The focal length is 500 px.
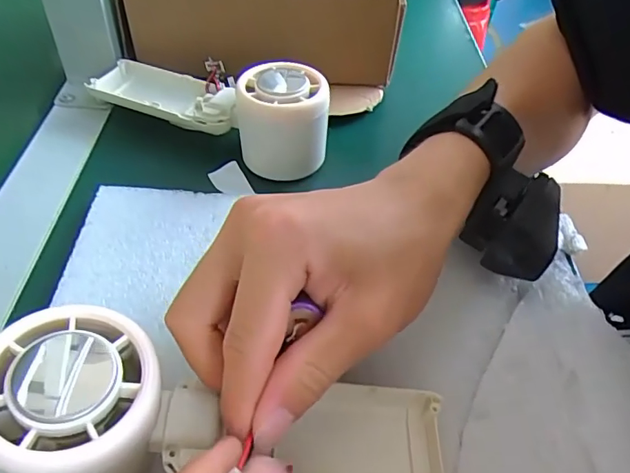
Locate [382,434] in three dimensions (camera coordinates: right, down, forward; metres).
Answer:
(0.027, 0.078, 0.199)

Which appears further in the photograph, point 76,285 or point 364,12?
point 364,12

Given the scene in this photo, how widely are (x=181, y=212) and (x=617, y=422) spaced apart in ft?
0.772

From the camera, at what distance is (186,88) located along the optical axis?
0.351 m

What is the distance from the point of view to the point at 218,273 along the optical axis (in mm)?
176

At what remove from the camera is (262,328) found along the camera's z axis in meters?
0.161

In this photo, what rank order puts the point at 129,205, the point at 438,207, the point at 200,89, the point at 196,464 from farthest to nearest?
the point at 200,89 > the point at 129,205 > the point at 438,207 > the point at 196,464

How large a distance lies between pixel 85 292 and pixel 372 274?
0.148 metres

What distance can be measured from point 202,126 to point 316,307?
0.186 m

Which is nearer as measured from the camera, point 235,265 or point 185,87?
point 235,265

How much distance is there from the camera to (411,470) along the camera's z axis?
0.193 meters

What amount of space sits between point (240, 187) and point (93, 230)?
8.8 centimetres

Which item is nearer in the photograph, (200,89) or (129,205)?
(129,205)

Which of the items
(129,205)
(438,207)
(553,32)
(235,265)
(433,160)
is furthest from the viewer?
(553,32)

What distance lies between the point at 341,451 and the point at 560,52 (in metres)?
0.265

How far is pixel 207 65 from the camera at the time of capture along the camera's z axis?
1.156 ft

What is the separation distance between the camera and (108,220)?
27.5 cm

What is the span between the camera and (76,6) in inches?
13.27

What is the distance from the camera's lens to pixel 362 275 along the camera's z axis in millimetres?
173

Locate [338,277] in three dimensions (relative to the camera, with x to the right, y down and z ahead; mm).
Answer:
(8, 14, 172)

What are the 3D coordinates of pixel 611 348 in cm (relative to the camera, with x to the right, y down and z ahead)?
(14.2, 5.4, 24.0)

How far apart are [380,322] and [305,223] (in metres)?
0.044

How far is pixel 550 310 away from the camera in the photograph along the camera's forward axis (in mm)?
255
